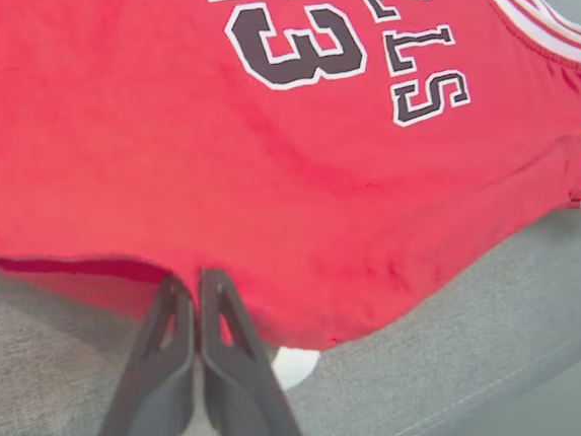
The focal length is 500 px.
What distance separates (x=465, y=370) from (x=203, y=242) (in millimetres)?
148

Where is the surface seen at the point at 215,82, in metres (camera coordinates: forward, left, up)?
(0.211, 0.032, 0.057)

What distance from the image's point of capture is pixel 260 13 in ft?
0.769

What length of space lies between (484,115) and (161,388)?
0.275 metres

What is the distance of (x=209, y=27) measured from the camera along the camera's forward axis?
218mm

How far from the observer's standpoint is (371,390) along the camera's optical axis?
216mm

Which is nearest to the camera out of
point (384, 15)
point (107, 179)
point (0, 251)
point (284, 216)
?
point (0, 251)

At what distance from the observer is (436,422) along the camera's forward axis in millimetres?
233

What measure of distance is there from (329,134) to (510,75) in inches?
6.24

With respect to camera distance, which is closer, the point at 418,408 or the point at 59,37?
the point at 59,37

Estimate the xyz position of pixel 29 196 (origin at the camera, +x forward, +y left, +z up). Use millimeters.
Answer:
(156, 87, 8)

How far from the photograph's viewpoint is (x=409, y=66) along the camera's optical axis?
0.278 m

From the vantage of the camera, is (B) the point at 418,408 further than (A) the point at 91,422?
Yes

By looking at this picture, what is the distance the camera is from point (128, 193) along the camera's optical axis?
17.5 cm

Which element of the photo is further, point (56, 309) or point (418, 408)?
point (418, 408)

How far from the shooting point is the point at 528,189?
26.1 centimetres

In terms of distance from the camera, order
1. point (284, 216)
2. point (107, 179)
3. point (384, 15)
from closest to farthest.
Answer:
1. point (107, 179)
2. point (284, 216)
3. point (384, 15)

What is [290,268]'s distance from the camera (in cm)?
20.0

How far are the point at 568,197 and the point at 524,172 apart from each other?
0.093 ft

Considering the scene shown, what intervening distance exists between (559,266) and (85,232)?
27.5cm

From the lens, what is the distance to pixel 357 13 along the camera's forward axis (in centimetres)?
27.1

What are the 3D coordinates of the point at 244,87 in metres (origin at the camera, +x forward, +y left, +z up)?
(0.217, 0.020, 0.056)

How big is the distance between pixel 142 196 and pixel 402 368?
0.137 m
